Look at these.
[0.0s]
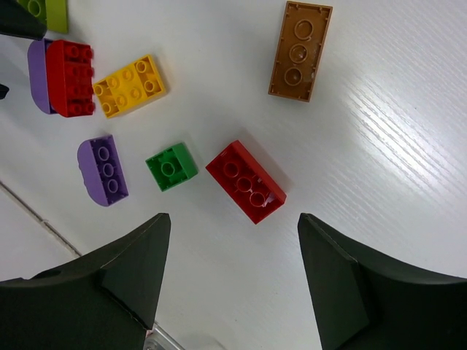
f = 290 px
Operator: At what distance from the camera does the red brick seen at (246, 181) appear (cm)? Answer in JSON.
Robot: {"answer_cm": 23.7}
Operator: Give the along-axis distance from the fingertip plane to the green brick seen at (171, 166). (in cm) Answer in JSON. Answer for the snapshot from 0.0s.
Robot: {"answer_cm": 9.5}
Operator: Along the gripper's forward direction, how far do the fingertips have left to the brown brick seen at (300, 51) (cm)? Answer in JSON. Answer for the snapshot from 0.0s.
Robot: {"answer_cm": 12.2}
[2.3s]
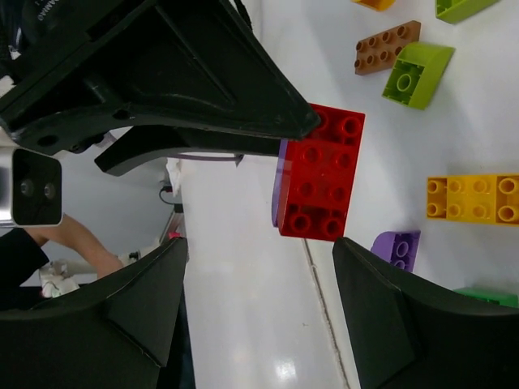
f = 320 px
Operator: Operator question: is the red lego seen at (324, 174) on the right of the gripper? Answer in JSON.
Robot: {"answer": true}
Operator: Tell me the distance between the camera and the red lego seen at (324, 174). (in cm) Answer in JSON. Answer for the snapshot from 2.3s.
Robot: {"answer_cm": 14.8}
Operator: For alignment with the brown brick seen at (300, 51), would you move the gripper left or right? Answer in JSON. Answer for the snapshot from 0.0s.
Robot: {"answer": "right"}
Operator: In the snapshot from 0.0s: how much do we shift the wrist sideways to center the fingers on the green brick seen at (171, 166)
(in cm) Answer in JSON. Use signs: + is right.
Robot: {"right_cm": -5.6}
